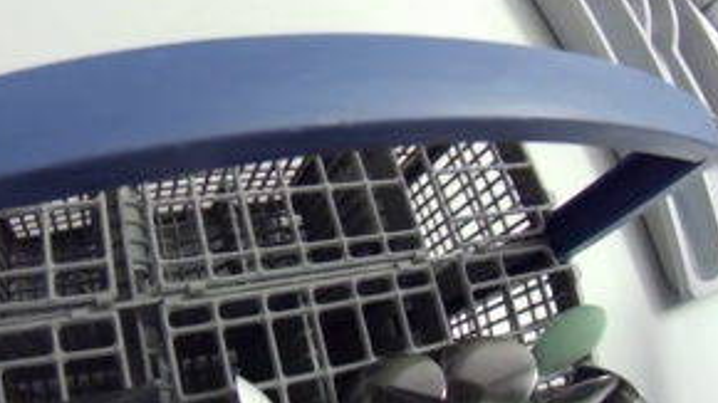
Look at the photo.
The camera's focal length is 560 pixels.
the surface at (x=243, y=285) depth value: 6 inches
the surface at (x=392, y=292) distance from viewpoint: 7 inches
depth of the surface at (x=627, y=107): 4 inches
the surface at (x=486, y=122) range from camera: 3 inches
the surface at (x=48, y=156) camera distance: 2 inches
the surface at (x=667, y=241) depth: 16 inches
the surface at (x=325, y=372) depth: 6 inches
